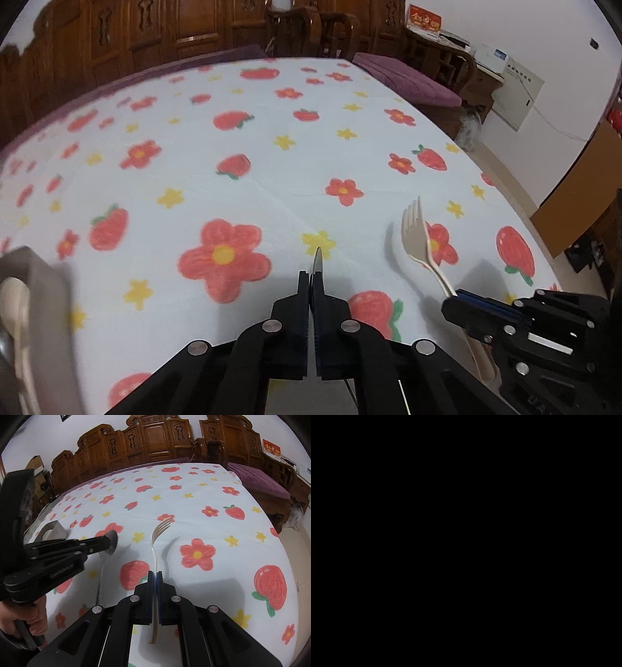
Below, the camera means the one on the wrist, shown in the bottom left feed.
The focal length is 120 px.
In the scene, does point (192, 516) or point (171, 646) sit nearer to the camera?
point (171, 646)

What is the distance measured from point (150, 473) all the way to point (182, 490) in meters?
0.224

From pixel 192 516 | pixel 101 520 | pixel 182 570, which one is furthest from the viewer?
pixel 101 520

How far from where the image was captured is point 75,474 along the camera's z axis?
114.1 cm

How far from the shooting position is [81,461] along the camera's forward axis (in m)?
1.022

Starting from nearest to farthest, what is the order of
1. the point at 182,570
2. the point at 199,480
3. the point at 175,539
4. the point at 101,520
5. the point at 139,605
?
1. the point at 139,605
2. the point at 182,570
3. the point at 175,539
4. the point at 101,520
5. the point at 199,480

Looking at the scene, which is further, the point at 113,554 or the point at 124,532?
the point at 124,532

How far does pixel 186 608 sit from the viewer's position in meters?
0.068

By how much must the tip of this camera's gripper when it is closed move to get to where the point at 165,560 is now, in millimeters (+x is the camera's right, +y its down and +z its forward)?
(14, -15, 46)

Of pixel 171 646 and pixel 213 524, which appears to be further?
pixel 213 524

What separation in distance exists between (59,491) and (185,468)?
200.2cm

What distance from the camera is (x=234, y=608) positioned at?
111 mm

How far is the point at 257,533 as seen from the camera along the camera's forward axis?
6.54 inches

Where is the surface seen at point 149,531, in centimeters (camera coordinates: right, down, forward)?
(-1.0, -2.7, 21.9)

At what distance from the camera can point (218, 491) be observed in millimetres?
266

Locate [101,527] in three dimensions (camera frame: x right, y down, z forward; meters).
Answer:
(-0.125, -0.043, 0.260)

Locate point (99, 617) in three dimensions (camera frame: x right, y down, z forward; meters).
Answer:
(-0.034, 0.044, 0.058)

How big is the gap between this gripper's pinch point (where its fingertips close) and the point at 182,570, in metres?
0.049

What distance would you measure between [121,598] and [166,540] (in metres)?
0.115

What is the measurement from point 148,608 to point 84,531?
27.6 cm

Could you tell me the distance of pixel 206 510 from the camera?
22.6 cm

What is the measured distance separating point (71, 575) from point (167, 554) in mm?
135

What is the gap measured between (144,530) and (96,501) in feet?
0.890

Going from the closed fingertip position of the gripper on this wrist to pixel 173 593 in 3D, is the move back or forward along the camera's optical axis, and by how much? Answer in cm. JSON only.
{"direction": "back", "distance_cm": 4.2}

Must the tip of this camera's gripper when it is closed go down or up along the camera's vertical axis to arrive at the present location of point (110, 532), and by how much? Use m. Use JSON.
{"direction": "up", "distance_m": 0.056}

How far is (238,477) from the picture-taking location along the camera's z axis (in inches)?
19.54

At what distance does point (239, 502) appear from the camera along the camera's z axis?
0.226 meters
